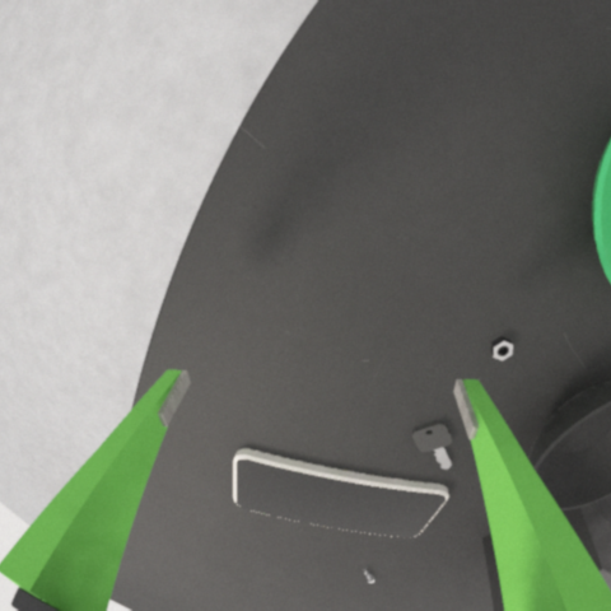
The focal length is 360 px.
Exercise: find the lateral displacement from the fingertips to pixel <332, 346>. (Unit: cm) -> right 0.3
What left-right and up-down translation of the end effector aligns it with the phone, leaving depth alone (cm)? -> right 0.2, down 12.1
need to line the fingers up with the key, which way, left or right? -> right
how far left-right is the nut relative to the hand
(Unit: cm) -> right 8.6
How far above or below the gripper's pointing line does the key sit in the in-hand camera (cm)? -> down 6.9
Which direction along each gripper axis, and how far, to get the fingertips on pixel <180, 525> (cm)? -> left 14.9, down 22.7, forward 4.4
Report the horizontal and vertical correction that brings the gripper in line with pixel <448, 288>. (Unit: cm) -> right 5.4, up 2.2
